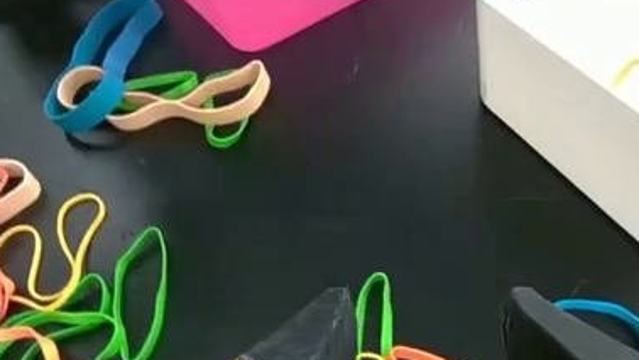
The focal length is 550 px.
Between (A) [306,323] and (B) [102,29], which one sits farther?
(B) [102,29]

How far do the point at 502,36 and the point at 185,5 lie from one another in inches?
11.32

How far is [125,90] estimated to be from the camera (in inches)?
16.05

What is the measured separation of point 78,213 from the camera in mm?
354

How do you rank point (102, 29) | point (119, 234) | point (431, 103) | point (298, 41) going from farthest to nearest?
point (102, 29), point (298, 41), point (431, 103), point (119, 234)

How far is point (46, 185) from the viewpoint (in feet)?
1.23

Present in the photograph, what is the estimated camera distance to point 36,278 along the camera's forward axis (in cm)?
32.6

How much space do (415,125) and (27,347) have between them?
0.829 feet

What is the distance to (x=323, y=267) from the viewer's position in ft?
0.98

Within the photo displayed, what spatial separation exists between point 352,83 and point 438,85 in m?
0.06

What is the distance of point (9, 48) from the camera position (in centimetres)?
48.0

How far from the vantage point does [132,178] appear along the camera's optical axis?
0.37 metres

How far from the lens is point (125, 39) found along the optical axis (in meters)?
0.45

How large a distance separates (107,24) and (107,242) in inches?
8.32

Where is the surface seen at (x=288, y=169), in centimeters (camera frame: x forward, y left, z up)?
(35.0, 1.8, 0.6)

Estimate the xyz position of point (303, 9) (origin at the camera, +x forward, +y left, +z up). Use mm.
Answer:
(425, 10, 126)

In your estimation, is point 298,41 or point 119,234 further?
point 298,41

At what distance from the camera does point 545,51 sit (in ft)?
0.89

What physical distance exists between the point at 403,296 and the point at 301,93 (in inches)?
6.83

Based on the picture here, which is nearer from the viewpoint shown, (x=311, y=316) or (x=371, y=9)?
(x=311, y=316)

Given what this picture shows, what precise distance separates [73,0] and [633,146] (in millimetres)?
468

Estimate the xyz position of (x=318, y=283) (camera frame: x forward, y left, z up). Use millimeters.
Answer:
(295, 0, -55)

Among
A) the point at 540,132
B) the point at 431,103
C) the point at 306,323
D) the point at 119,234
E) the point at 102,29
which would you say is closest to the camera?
the point at 306,323
